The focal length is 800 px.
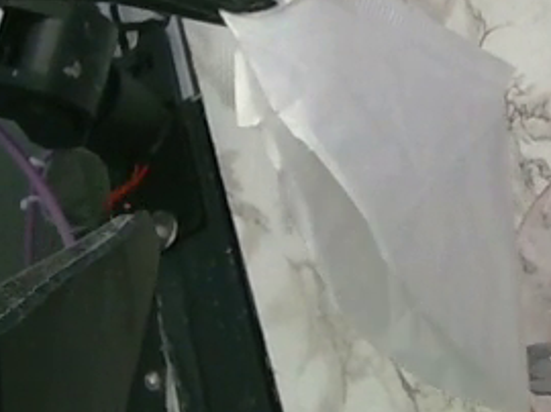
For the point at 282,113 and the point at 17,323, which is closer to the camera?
the point at 17,323

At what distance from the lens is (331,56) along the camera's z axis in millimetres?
198

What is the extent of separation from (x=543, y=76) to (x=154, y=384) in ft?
1.04

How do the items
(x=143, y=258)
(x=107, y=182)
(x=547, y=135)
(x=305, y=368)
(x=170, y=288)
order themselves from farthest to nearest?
(x=107, y=182) → (x=170, y=288) → (x=305, y=368) → (x=547, y=135) → (x=143, y=258)

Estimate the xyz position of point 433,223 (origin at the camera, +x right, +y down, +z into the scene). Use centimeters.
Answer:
(3.9, 0.4, 19.5)

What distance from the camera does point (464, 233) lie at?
0.20 metres

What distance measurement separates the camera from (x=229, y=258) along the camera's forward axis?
55.0cm

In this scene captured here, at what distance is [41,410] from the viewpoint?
0.359 feet

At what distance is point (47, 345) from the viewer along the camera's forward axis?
11.0cm

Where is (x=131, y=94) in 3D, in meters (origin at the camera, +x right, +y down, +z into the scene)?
(-0.099, -0.079, 0.575)

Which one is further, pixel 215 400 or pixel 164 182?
pixel 164 182

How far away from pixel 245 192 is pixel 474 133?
0.36 meters

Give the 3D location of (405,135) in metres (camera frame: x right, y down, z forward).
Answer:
(0.032, -0.018, 0.197)

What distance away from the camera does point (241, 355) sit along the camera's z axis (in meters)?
0.52

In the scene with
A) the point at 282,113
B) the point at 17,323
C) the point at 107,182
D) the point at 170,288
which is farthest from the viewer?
the point at 107,182

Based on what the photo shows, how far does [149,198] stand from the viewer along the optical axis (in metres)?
0.60

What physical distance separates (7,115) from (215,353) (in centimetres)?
19.8

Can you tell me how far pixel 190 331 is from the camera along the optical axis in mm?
549

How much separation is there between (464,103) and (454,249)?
0.132 ft

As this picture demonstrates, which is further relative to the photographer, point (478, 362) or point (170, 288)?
point (170, 288)

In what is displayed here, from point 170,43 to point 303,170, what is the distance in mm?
480

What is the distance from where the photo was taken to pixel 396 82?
0.662ft

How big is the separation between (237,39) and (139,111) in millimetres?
394
